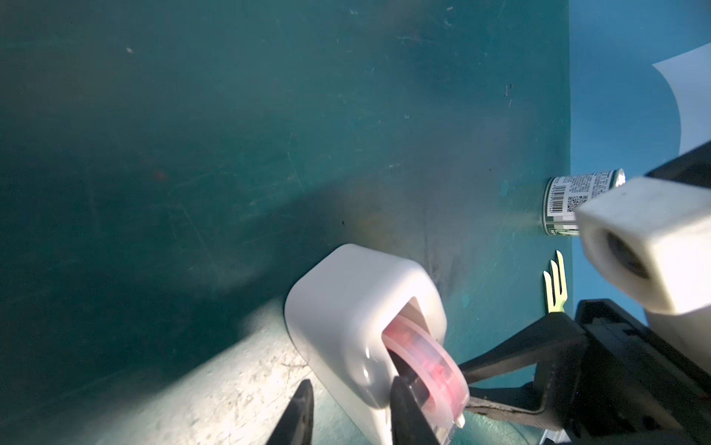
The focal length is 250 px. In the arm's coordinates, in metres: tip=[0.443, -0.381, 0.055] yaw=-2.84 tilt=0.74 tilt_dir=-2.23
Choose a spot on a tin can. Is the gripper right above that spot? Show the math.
Tin can: pixel (568, 190)
Spot straight below the gripper: (353, 368)
Error right in the picture ≈ 0.337 m
Error up in the picture ≈ 0.076 m
Picture right, in the arm's axes = (cos(yaw), sin(yaw)) = (cos(-2.84), sin(-2.84)) = (-0.955, -0.297)
Picture up, in the arm's axes = (-sin(yaw), cos(yaw)) = (0.297, -0.955)
Move = error right * picture right + error up * picture up = 0.337 * (-0.955, -0.297) + 0.076 * (0.297, -0.955) = (-0.299, -0.173) m
Goal = tip + move = (0.443, -0.381) + (-0.299, -0.173) = (0.144, -0.554) m
Length of the move = sqrt((-0.299)^2 + (-0.173)^2) = 0.345 m
Lined up (within 0.02 m)? 0.345 >= 0.02, so no
